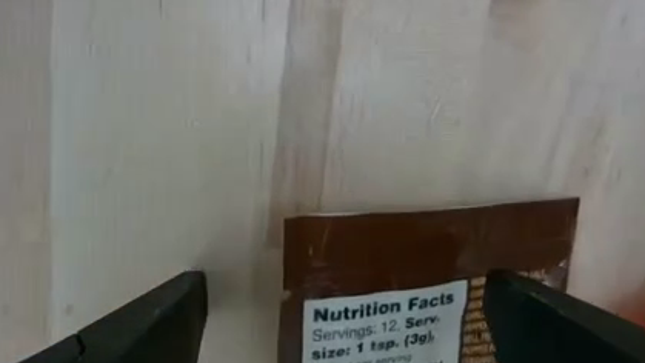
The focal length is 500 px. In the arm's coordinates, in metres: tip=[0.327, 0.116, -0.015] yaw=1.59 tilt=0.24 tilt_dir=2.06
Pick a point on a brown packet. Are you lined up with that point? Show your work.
Brown packet: pixel (427, 337)
Where the gripper would land: (346, 290)
Error right in the picture ~ 0.016 m
Error up in the picture ~ -0.009 m
Picture right, in the arm's axes = (cos(yaw), sin(yaw)) = (cos(1.59), sin(1.59)) = (-0.019, 1.000)
Picture up, in the arm's axes = (-sin(yaw), cos(yaw)) = (-1.000, -0.019)
Move = error right * picture right + error up * picture up = 0.016 * (-0.019, 1.000) + (-0.009) * (-1.000, -0.019) = (0.009, 0.016) m
Target = tip + move = (0.327, 0.116) + (0.009, 0.016) = (0.336, 0.132) m
Distance to move = sqrt(0.009**2 + 0.016**2) = 0.018 m
Lined up (within 0.02 m)? 0.018 < 0.02, so yes
